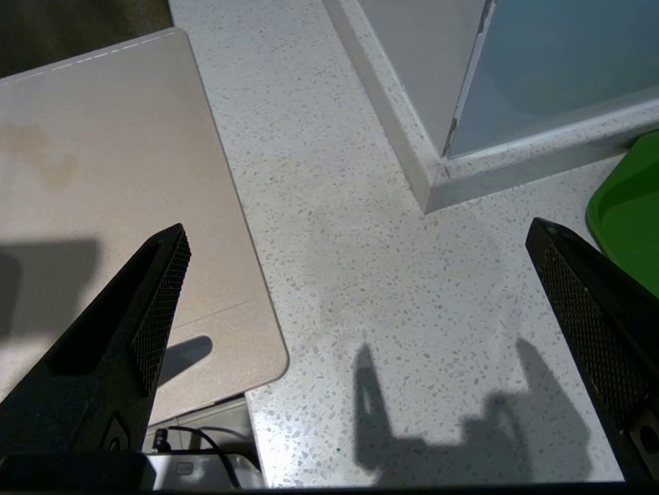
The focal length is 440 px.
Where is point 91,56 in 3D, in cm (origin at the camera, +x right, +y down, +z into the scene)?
(-24.9, -20.0, 45.3)

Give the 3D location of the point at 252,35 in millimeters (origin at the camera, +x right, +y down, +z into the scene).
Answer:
(-82, -222, 461)

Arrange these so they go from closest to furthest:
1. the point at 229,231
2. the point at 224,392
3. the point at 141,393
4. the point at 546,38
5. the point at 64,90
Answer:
the point at 141,393, the point at 546,38, the point at 224,392, the point at 229,231, the point at 64,90

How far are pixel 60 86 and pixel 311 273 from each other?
33.1cm

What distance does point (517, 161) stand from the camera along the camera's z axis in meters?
0.341

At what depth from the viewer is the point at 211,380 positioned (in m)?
0.307

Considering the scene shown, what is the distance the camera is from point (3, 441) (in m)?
0.060

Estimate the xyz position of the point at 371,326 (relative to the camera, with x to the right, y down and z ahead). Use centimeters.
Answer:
(2.9, 5.7, 32.1)

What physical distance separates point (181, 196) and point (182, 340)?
12.5 cm

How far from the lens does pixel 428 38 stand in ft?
0.964

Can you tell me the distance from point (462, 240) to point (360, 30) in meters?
0.209

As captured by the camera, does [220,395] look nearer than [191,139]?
Yes

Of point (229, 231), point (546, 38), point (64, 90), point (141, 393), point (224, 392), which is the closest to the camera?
point (141, 393)

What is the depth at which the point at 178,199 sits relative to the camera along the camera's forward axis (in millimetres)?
374

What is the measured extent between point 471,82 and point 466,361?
0.183m

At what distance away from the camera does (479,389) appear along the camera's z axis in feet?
0.985

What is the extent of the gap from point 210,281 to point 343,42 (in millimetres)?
271

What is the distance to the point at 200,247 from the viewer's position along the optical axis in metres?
0.353

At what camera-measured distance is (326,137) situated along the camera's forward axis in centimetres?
39.8

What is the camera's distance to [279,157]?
39.0cm

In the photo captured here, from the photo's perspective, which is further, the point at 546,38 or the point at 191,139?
the point at 191,139

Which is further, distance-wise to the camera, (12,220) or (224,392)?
(12,220)
